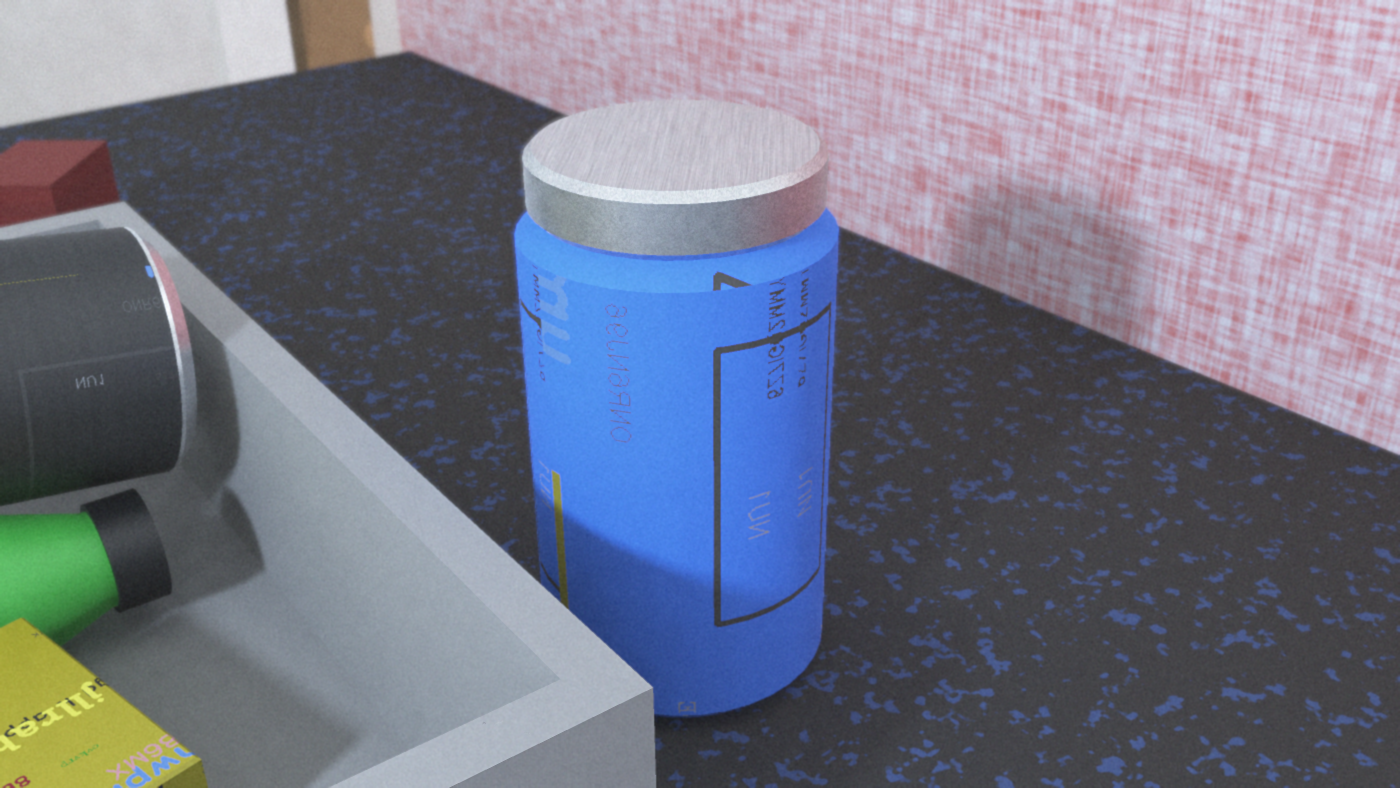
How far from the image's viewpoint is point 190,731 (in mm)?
334

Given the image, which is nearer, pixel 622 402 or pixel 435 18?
pixel 622 402

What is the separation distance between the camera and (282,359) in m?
0.349

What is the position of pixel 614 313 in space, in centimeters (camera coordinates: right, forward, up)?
(-1.8, 28.4, 1.7)

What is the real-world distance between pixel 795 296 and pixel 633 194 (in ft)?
0.137

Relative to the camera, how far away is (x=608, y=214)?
0.278m

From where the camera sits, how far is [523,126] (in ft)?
2.503

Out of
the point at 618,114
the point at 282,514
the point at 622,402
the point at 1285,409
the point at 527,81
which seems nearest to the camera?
the point at 622,402

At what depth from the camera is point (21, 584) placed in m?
0.332

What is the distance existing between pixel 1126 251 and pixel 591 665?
13.15 inches

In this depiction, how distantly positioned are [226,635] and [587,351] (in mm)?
146

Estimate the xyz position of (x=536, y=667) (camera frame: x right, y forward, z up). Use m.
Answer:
(-0.029, 0.248, -0.049)

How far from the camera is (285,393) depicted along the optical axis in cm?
33.3

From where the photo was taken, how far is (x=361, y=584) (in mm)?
320

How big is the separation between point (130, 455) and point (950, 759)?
21.5 cm

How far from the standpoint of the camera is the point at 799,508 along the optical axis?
1.050 feet

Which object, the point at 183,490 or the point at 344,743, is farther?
the point at 183,490

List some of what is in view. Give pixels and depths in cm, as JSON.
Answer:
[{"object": "jar", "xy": [682, 388], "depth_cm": 29.0}]
